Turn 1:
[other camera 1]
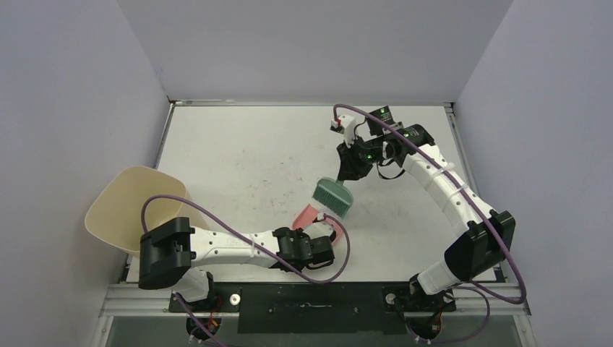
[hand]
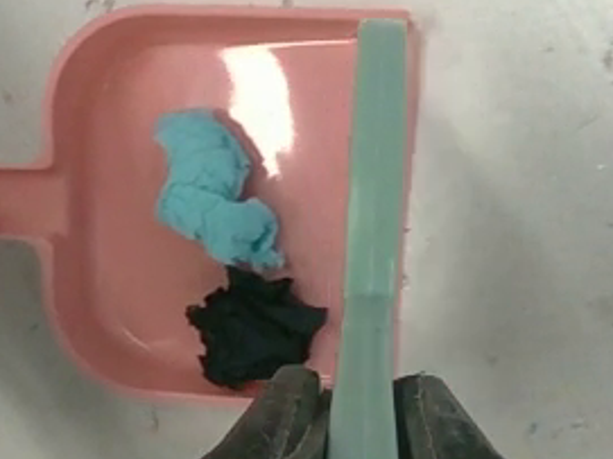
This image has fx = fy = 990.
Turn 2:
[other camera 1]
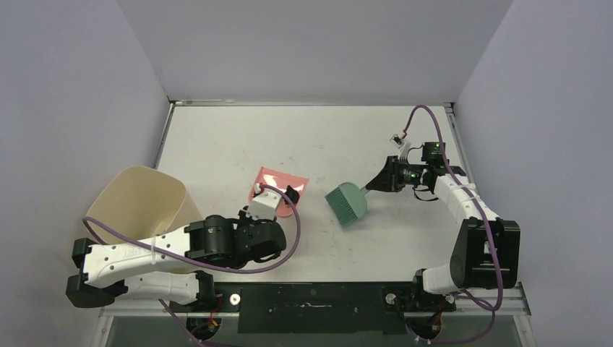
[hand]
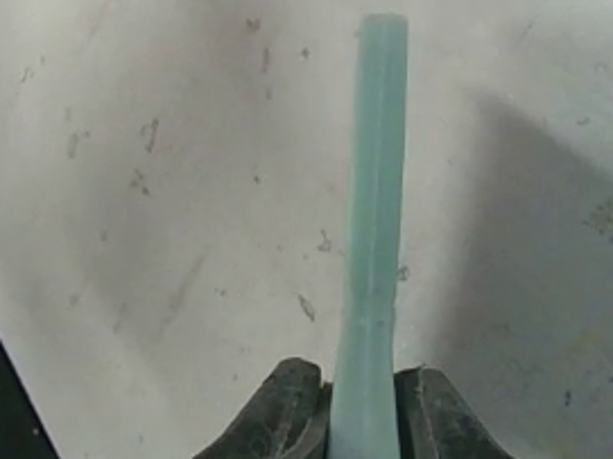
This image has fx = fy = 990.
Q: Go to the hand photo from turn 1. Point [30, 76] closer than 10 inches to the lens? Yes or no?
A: no
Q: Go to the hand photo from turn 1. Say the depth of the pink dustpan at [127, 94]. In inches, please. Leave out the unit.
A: 15.0
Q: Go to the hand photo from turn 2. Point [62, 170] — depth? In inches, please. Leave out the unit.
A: 18.6
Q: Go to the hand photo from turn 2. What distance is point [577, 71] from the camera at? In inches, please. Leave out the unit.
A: 11.0
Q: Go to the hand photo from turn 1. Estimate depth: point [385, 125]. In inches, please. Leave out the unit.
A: 7.1
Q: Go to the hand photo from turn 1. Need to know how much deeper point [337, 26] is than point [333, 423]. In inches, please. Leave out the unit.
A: 9.3
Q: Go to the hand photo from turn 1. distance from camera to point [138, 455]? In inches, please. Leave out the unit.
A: 15.6
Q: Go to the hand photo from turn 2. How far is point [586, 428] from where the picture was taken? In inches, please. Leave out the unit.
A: 10.5
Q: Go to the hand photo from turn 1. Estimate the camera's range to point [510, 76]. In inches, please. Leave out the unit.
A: 13.3
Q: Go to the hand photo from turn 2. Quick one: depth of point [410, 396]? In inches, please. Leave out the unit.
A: 4.9
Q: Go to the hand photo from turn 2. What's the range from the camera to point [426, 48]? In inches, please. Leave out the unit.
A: 12.6
